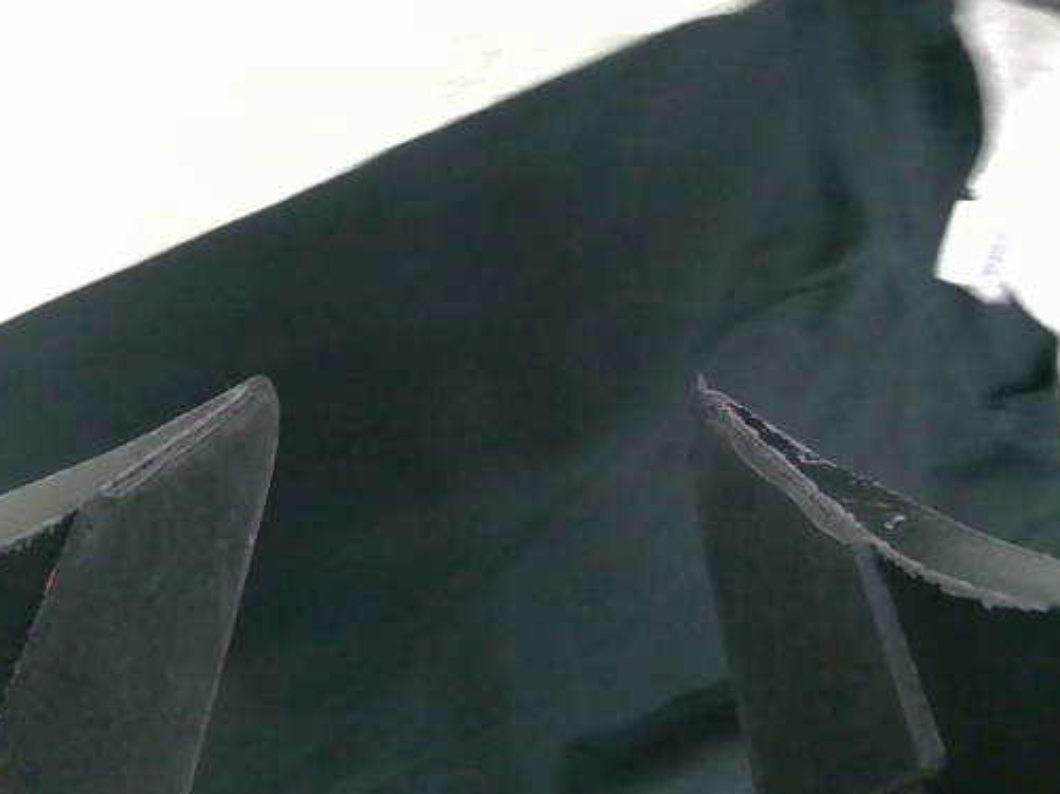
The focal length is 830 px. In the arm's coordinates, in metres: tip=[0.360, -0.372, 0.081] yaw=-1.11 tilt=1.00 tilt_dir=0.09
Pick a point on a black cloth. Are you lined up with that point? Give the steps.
Black cloth: pixel (484, 317)
Spot straight below the gripper: (382, 386)
Gap right in the picture ≈ 0.027 m
Gap up in the picture ≈ 0.016 m
Picture right, in the arm's axes = (cos(yaw), sin(yaw)) = (cos(-1.11), sin(-1.11)) = (0.445, -0.896)
Picture up, in the arm's axes = (-sin(yaw), cos(yaw)) = (0.896, 0.445)
Move = gap right * picture right + gap up * picture up = 0.027 * (0.445, -0.896) + 0.016 * (0.896, 0.445) = (0.026, -0.017) m
Goal = tip + move = (0.360, -0.372) + (0.026, -0.017) = (0.386, -0.389) m
Distance to move = sqrt(0.026^2 + (-0.017)^2) = 0.031 m
Lined up (within 0.02 m)? 0.031 >= 0.02, so no
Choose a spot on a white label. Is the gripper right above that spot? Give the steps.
White label: pixel (972, 260)
Spot straight below the gripper: (382, 386)
Gap right in the picture ≈ 0.235 m
Gap up in the picture ≈ 0.041 m
Picture right, in the arm's axes = (cos(yaw), sin(yaw)) = (cos(-1.11), sin(-1.11)) = (0.445, -0.896)
Picture up, in the arm's axes = (-sin(yaw), cos(yaw)) = (0.896, 0.445)
Move = gap right * picture right + gap up * picture up = 0.235 * (0.445, -0.896) + 0.041 * (0.896, 0.445) = (0.141, -0.192) m
Goal = tip + move = (0.360, -0.372) + (0.141, -0.192) = (0.501, -0.564) m
Distance to move = sqrt(0.141^2 + (-0.192)^2) = 0.238 m
Lined up (within 0.02 m)? 0.238 >= 0.02, so no
